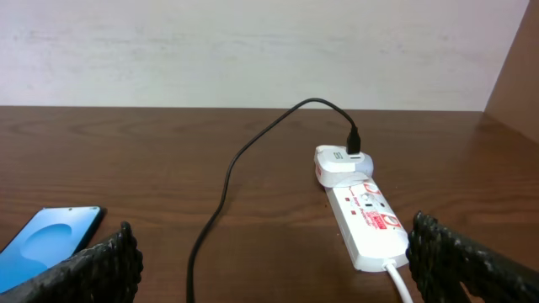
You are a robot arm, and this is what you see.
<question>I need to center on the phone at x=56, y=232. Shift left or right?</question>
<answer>Left</answer>
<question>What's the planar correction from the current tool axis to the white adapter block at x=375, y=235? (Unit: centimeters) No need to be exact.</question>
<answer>11 cm to the right, 13 cm down</answer>
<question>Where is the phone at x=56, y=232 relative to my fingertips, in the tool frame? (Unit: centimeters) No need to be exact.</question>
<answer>23 cm to the left, 13 cm down, 16 cm forward</answer>
